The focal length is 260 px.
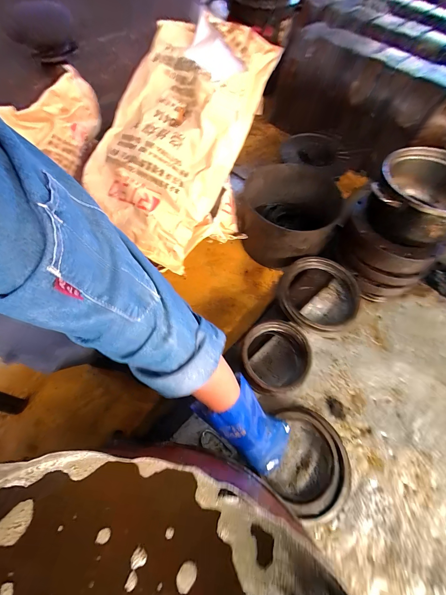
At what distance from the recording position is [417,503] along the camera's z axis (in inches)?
20.88

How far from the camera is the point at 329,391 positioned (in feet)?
2.028

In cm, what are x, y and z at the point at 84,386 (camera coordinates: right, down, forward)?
(-32.3, 20.9, 60.7)

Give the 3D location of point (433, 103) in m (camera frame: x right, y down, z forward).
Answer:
(0.756, -0.694, 0.940)

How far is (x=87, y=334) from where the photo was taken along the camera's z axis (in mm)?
230

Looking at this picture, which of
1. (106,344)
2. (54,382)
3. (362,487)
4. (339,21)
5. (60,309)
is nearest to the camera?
(60,309)

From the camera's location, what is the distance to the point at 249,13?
125.8 cm

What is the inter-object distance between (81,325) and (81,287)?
0.032 metres

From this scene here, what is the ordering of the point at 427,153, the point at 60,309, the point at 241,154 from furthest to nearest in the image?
the point at 241,154 → the point at 427,153 → the point at 60,309

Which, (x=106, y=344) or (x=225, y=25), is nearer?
(x=106, y=344)

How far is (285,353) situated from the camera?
64.3 cm

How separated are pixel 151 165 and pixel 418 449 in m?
0.909

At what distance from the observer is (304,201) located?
0.842 meters

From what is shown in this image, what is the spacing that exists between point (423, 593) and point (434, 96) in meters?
1.412

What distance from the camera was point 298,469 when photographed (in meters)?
0.522

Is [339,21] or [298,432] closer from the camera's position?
[298,432]

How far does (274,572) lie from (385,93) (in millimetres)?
1373

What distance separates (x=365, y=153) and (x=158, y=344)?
1112 millimetres

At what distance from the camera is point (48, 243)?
0.160 meters

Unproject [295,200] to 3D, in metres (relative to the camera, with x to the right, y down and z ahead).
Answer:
(0.236, -0.311, 0.850)

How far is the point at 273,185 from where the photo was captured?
2.720ft

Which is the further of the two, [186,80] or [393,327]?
[393,327]

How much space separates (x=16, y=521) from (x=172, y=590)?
0.173m
